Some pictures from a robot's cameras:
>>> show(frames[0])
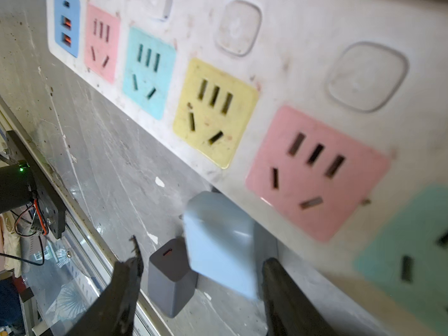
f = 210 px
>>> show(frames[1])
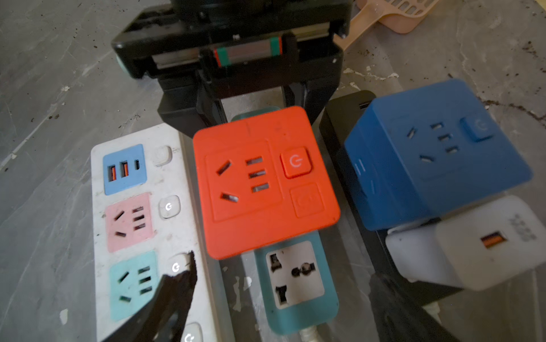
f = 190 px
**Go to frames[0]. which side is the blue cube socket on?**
Left.

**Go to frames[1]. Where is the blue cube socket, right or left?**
Right.

